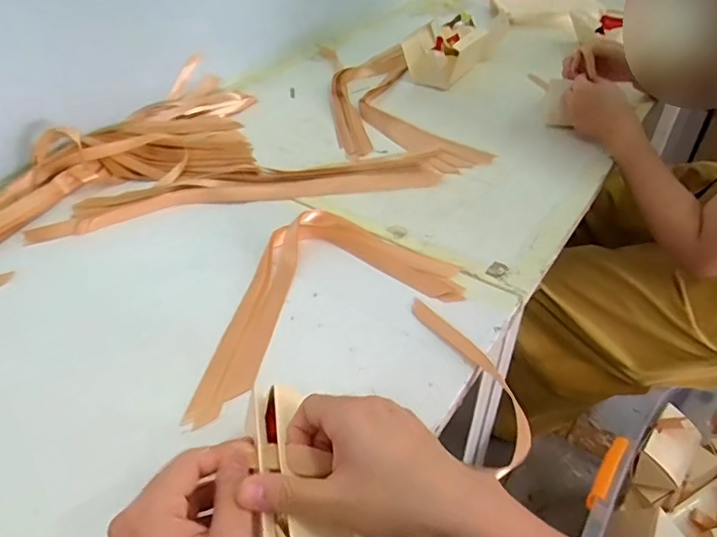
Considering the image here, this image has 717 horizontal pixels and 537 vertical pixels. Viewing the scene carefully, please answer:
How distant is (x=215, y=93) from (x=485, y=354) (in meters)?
0.680

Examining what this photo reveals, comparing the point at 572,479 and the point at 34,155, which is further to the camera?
the point at 572,479

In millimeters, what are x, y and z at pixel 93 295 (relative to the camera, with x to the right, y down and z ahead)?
(-309, 32, 623)

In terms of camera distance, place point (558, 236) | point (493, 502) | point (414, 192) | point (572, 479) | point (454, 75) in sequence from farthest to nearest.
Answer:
point (572, 479), point (454, 75), point (414, 192), point (558, 236), point (493, 502)

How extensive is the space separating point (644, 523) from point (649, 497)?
47mm

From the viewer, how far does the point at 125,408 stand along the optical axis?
1.801 ft

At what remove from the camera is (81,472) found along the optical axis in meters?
0.493

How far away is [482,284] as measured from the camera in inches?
22.77

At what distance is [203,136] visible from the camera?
80.3 cm

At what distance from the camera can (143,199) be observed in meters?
0.713

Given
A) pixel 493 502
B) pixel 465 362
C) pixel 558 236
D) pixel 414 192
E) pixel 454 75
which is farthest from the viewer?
pixel 454 75

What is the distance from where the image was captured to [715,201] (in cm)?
64.3

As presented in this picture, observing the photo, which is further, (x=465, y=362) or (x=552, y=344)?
(x=552, y=344)

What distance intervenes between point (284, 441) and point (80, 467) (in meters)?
0.239

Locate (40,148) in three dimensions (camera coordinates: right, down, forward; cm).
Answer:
(-42.9, -16.2, 72.2)

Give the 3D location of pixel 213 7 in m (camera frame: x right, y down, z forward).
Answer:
(-0.281, -0.510, 1.021)

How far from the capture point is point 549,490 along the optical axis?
3.763ft

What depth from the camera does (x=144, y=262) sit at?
0.653 meters

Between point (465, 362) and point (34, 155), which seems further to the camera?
point (34, 155)

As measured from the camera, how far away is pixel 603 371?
89.0 centimetres

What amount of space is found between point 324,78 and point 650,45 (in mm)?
683

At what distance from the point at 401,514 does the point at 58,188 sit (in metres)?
0.652

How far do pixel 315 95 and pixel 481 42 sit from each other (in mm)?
326
